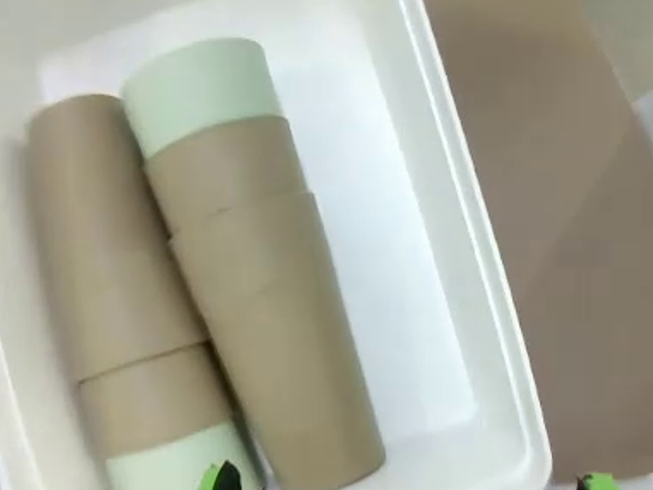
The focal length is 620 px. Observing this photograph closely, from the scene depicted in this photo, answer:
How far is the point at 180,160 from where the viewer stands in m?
0.275

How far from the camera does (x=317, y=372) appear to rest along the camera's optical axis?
274 mm

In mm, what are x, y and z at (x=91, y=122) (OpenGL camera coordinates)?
(-119, 63, -292)

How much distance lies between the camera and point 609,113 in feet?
1.694

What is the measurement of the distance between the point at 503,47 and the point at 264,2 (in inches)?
11.39

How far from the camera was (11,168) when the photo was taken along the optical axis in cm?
31.0

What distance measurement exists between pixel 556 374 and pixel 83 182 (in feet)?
1.181

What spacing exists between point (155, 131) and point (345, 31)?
13.2 centimetres

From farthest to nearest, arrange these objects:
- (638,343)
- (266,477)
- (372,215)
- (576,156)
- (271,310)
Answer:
(576,156) → (638,343) → (372,215) → (266,477) → (271,310)

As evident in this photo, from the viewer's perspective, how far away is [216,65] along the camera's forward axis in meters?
0.278

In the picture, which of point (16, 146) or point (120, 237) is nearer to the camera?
point (120, 237)

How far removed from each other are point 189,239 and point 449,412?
16.9 cm

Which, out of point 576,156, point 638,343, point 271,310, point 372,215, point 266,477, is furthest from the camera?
point 576,156

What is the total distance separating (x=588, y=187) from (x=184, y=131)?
14.31 inches

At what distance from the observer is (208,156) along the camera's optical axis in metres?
0.272

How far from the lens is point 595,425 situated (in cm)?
42.3

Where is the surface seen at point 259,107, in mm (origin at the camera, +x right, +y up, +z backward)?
(-32, 65, -284)

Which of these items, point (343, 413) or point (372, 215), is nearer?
point (343, 413)

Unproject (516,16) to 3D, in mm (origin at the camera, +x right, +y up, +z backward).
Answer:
(186, 231, -562)

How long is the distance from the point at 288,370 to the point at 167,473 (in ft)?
0.256

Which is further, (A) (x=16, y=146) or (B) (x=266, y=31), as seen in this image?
(B) (x=266, y=31)

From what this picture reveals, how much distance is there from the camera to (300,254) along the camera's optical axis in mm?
277

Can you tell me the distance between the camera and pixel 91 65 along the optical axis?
13.84 inches
